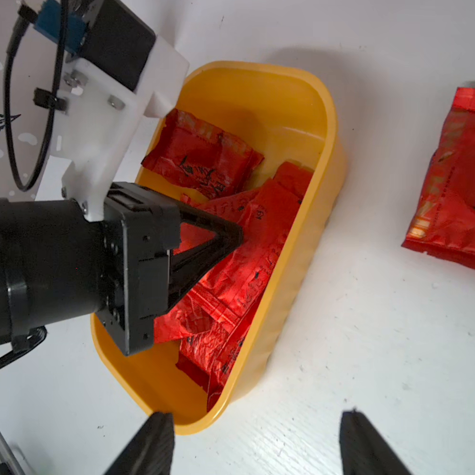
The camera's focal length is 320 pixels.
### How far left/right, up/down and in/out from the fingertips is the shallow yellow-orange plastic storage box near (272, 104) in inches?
right 0.5 inches, up 2.6 inches, forward 8.5 inches

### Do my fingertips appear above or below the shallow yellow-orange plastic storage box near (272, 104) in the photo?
below

